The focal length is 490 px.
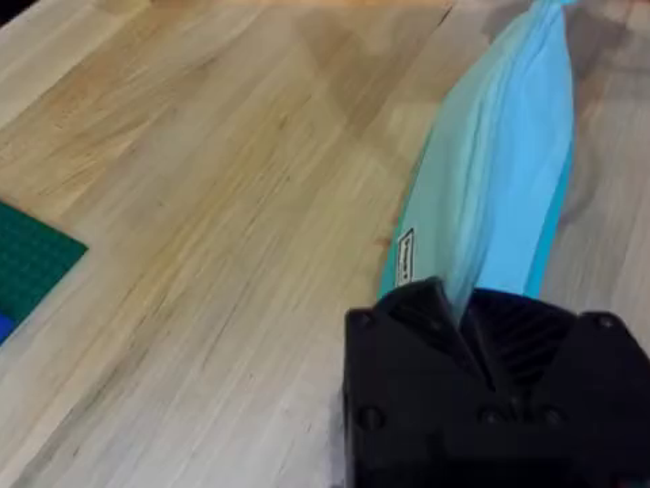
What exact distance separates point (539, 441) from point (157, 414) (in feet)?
0.686

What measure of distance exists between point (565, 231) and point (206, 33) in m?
0.307

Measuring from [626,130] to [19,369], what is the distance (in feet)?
1.308

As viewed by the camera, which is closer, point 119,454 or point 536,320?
point 536,320

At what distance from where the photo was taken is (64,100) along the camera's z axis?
36.5cm

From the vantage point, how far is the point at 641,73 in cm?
35.7

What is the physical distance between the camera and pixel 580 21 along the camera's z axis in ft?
1.278

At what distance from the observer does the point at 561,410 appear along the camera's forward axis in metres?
0.100

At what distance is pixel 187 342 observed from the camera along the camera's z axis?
269 mm

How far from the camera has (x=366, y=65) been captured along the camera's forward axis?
14.70 inches

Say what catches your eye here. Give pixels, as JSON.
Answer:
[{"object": "bag", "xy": [507, 178]}]

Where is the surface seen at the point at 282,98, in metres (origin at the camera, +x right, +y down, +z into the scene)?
(-0.031, -0.105, 0.359)

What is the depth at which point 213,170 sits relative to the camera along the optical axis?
0.328m

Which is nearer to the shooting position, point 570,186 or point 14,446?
point 14,446

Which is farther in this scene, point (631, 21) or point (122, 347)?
point (631, 21)

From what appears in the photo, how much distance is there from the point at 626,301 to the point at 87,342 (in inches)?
11.69

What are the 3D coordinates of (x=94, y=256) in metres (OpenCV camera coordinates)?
(-0.137, 0.008, 0.298)

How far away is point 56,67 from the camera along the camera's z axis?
384 millimetres
